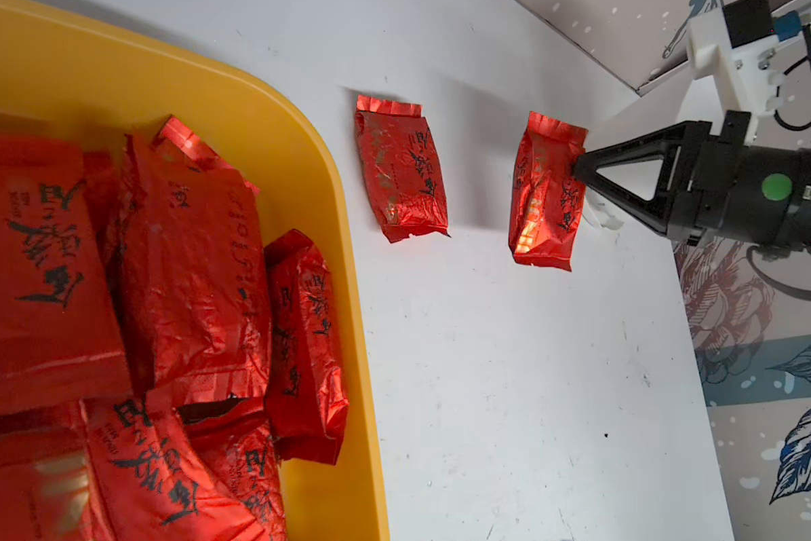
**Can you tell me which is farther away, the tea bags located at (23, 300) or the loose tea bag located at (402, 175)?**
The loose tea bag lies farther out.

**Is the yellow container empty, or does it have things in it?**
It has packets in it

**The length of the loose tea bag located at (402, 175) is what?**
9.5 centimetres.

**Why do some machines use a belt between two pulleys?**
To transfer rotation between shafts

**Set the gripper width for the pinched tea bag located at (544, 200): how wide is it?**
Just about 5.6 centimetres.

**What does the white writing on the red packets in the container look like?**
The large writing on those packets is black, not white, and looks like brush-style characters.

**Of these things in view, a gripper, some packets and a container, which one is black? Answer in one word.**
Gripper

